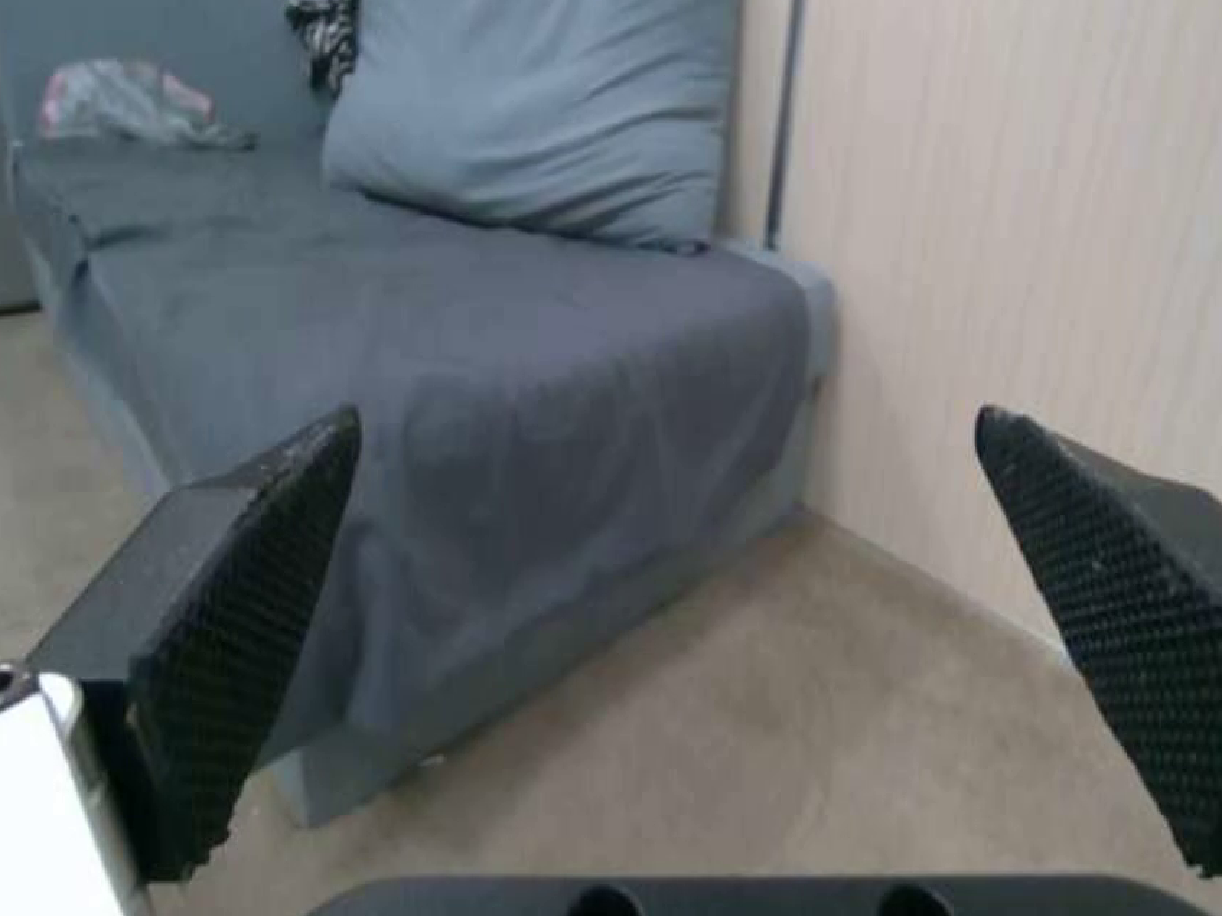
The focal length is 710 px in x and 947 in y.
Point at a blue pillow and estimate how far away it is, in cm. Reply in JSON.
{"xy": [543, 81], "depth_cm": 99.6}
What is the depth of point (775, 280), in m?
0.914
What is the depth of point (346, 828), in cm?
59.6
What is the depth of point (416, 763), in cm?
66.0
